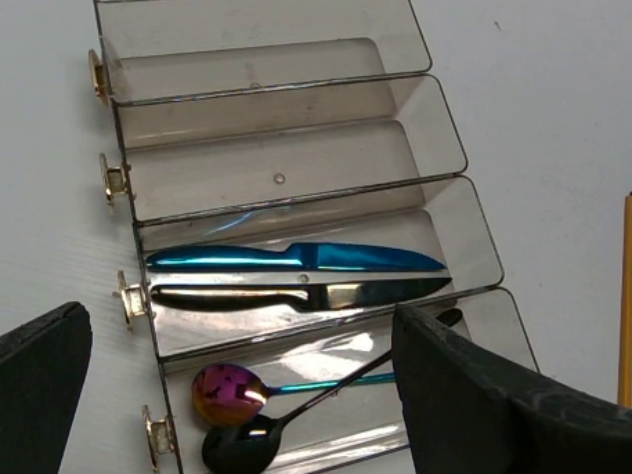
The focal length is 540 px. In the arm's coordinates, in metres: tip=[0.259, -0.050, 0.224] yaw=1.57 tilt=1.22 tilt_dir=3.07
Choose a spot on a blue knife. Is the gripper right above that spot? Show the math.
Blue knife: pixel (303, 256)
Going straight down, the gripper lands at: (183, 387)
Offset right in the image ≈ 0.080 m
Offset up in the image ≈ 0.093 m
Image right, in the arm's axes = (cos(yaw), sin(yaw)) = (cos(1.57), sin(1.57)) = (0.001, 1.000)
Image up, in the arm's axes = (-sin(yaw), cos(yaw)) = (-1.000, 0.001)
Move = offset right × image right + offset up × image up = 0.080 × (0.001, 1.000) + 0.093 × (-1.000, 0.001) = (-0.093, 0.080) m
Target = tip + move = (0.259, -0.050) + (-0.093, 0.080) = (0.166, 0.030) m
Distance to move = √((-0.093)² + 0.080²) = 0.123 m
Lined up (within 0.02 m)? 0.123 ≥ 0.02, so no
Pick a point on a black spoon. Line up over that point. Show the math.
Black spoon: pixel (235, 451)
Going straight down, the gripper lands at: (183, 387)
Offset right in the image ≈ 0.030 m
Offset up in the image ≈ -0.038 m
Image right, in the arm's axes = (cos(yaw), sin(yaw)) = (cos(1.57), sin(1.57)) = (0.001, 1.000)
Image up, in the arm's axes = (-sin(yaw), cos(yaw)) = (-1.000, 0.001)
Move = offset right × image right + offset up × image up = 0.030 × (0.001, 1.000) + (-0.038) × (-1.000, 0.001) = (0.038, 0.030) m
Target = tip + move = (0.259, -0.050) + (0.038, 0.030) = (0.297, -0.020) m
Distance to move = √(0.038² + 0.030²) = 0.048 m
Lined up to begin with (within 0.02 m)? 0.048 ≥ 0.02, so no
